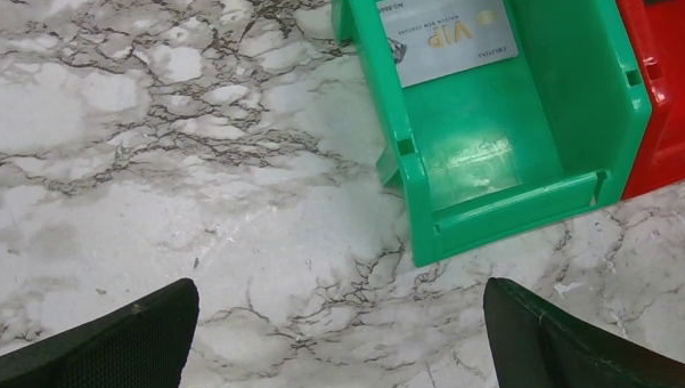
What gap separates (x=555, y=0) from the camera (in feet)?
0.851

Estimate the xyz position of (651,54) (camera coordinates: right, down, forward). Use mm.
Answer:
(142, -64, 224)

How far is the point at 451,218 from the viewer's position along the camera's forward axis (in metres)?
0.248

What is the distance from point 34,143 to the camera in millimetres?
292

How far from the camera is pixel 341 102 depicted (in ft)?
0.985

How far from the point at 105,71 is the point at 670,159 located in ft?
1.055

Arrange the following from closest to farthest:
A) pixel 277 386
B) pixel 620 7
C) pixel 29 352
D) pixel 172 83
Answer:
pixel 29 352 < pixel 620 7 < pixel 277 386 < pixel 172 83

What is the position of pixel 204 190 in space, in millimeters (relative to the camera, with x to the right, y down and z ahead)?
(-80, -2, 292)

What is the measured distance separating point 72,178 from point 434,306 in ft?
0.731

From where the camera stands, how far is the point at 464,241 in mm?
255

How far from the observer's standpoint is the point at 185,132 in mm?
295

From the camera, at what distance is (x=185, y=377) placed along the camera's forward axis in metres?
0.278

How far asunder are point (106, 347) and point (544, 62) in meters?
0.271

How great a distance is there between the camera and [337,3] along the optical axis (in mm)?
266

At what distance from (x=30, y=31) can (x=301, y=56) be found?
6.22 inches

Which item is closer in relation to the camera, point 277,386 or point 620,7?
point 620,7

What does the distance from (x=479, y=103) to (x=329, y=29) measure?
0.101 metres

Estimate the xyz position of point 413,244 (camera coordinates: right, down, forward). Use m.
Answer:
(0.036, 0.026, 0.246)

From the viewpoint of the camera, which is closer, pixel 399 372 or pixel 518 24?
pixel 399 372

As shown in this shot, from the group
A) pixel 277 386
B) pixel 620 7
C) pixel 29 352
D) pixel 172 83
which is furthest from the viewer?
pixel 172 83

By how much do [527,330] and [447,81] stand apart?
21.9 cm

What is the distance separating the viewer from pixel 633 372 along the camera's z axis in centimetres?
7.3

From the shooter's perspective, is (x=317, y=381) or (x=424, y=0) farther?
(x=424, y=0)
